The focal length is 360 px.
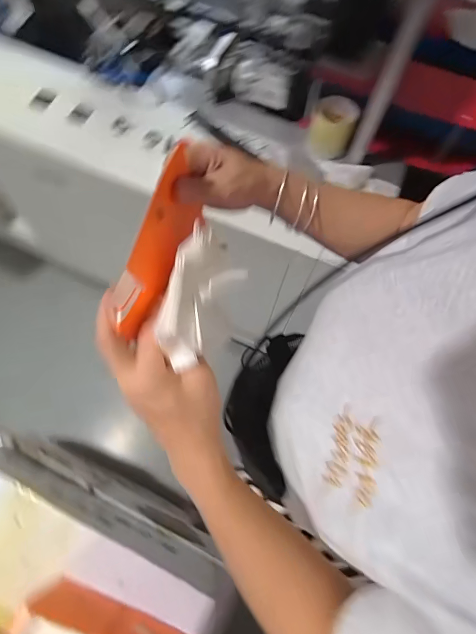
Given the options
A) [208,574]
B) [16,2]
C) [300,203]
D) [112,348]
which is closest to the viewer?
[112,348]

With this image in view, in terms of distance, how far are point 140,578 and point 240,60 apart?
40.68 inches

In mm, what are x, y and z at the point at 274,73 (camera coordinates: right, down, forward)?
(80, -532, 794)

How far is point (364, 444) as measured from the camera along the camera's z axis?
0.206 m

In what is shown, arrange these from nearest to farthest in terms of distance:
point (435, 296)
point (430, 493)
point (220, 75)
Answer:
point (430, 493) → point (435, 296) → point (220, 75)

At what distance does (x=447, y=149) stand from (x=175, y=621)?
100.8cm

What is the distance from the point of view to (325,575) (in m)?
0.292

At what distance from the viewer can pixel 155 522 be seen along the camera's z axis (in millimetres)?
802

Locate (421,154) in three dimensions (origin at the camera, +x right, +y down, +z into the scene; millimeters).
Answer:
(396, -350, 785)

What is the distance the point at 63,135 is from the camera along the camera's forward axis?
852mm

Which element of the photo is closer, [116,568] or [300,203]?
[300,203]

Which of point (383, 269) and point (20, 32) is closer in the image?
point (383, 269)

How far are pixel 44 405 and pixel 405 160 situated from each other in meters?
1.679

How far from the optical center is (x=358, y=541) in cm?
18.2

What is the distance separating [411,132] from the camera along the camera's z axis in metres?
0.752

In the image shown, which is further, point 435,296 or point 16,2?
point 16,2

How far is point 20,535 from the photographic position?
0.604 m

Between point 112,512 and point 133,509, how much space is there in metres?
0.085

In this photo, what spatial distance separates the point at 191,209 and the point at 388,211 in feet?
0.771

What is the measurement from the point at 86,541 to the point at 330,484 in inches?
22.63

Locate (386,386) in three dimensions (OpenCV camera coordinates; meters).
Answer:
(0.087, 0.041, 0.212)

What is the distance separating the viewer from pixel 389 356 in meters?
0.224

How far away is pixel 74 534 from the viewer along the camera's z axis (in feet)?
2.000
